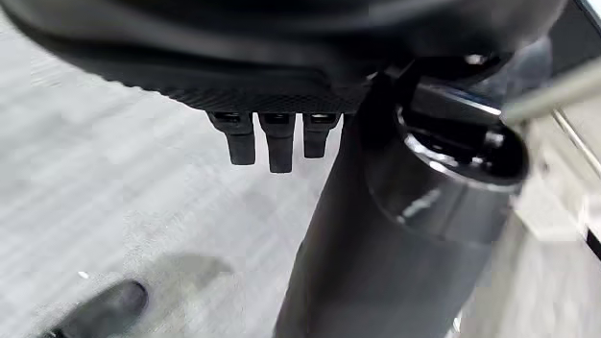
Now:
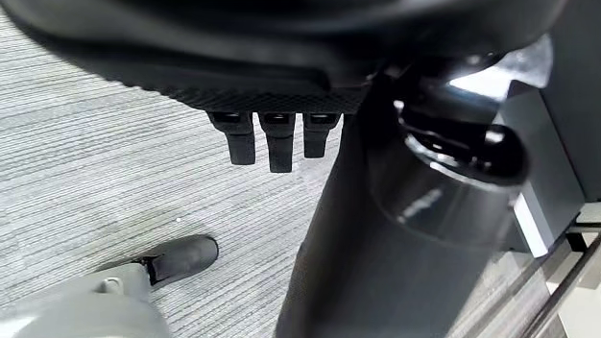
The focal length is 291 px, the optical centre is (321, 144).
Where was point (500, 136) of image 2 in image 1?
on the gripper
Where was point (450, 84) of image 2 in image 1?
moved
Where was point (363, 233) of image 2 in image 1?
on the gripper
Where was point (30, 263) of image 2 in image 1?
out of view
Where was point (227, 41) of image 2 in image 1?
on the gripper
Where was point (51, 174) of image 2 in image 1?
out of view
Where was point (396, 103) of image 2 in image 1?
moved
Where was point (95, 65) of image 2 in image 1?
on the gripper
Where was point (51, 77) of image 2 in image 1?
out of view
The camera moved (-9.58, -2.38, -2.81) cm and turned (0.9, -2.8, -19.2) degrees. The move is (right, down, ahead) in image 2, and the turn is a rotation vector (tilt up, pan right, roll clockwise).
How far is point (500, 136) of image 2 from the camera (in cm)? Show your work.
Match in image 1: it moves with the camera, so can't triangulate
Estimated depth ~ 6.7 cm
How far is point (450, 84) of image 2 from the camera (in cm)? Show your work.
Match in image 1: it moved, so can't triangulate
Estimated depth ~ 6.6 cm
